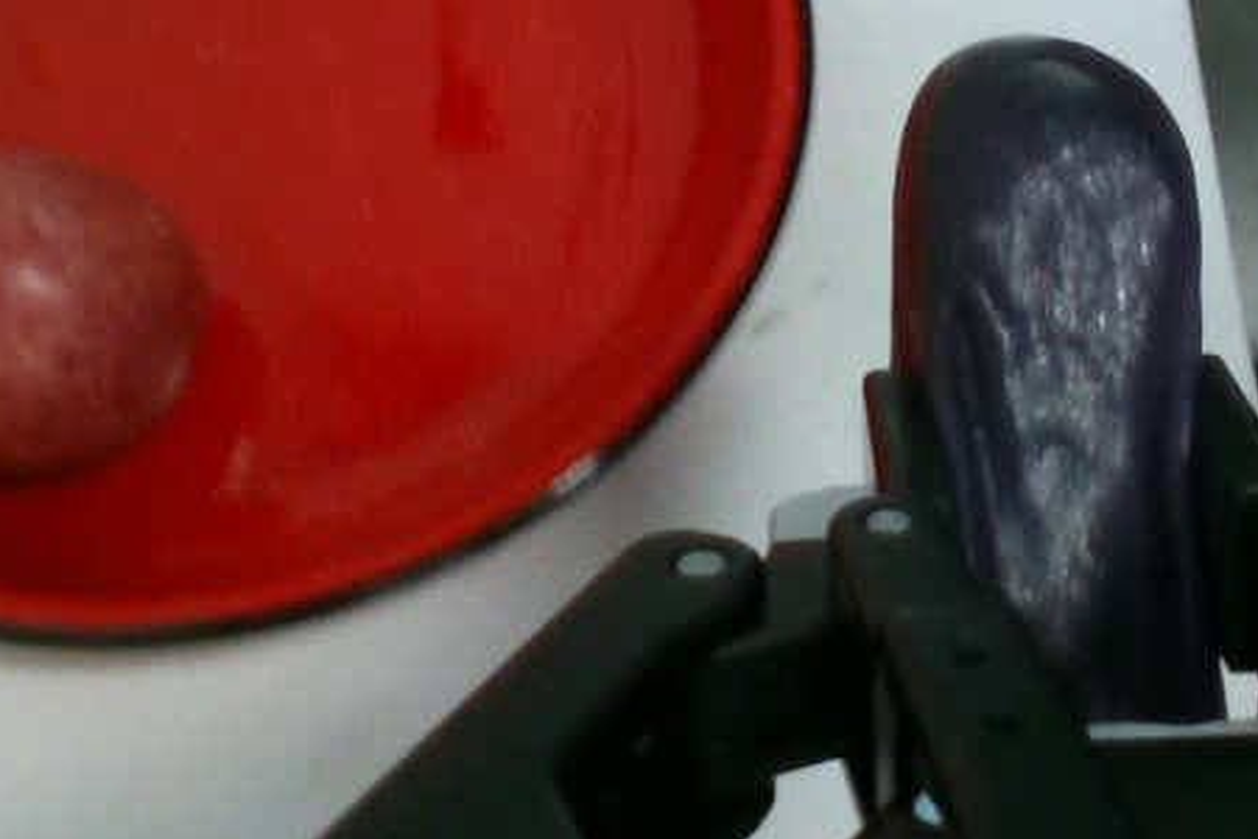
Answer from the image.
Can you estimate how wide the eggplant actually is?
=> Approximately 3 cm.
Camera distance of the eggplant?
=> Approximately 18 cm.
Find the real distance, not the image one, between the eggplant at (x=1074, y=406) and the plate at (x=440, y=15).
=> Approximately 24 cm.
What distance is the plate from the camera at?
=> Approximately 38 cm.
